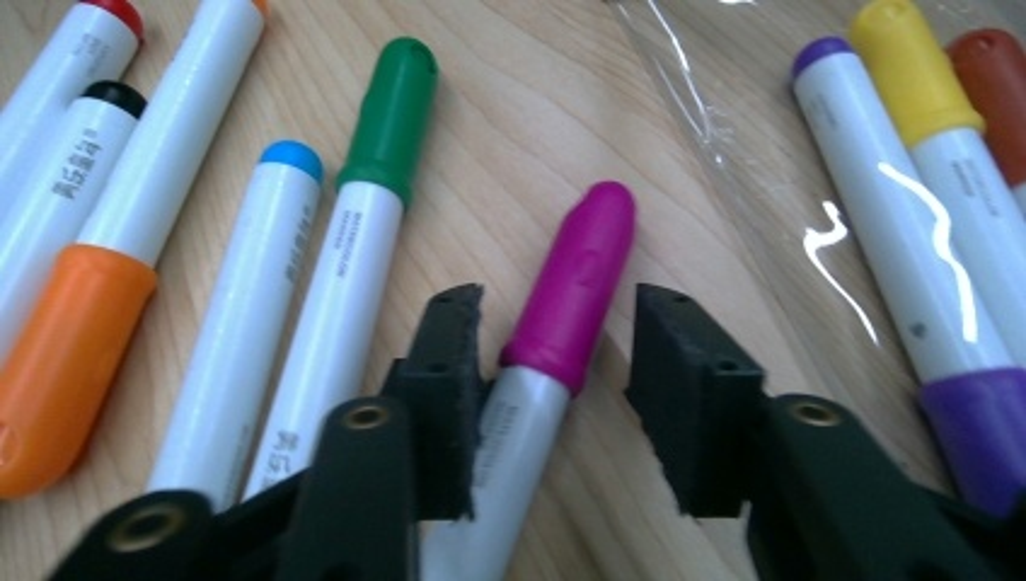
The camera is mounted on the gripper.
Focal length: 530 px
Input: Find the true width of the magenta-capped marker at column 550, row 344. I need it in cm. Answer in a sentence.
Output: To grasp the magenta-capped marker at column 550, row 344, the gripper must open about 1.5 cm.
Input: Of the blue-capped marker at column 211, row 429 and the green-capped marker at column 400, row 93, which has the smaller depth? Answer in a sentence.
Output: Of the blue-capped marker at column 211, row 429 and the green-capped marker at column 400, row 93, nearest the camera position is the blue-capped marker.
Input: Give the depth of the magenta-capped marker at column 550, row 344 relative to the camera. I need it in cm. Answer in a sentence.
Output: The estimated depth of the magenta-capped marker at column 550, row 344 from the camera is 10.2 cm.
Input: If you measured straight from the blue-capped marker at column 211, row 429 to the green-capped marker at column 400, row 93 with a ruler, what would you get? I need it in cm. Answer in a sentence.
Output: The direct distance between the blue-capped marker at column 211, row 429 and the green-capped marker at column 400, row 93 works out to 8.2 cm.
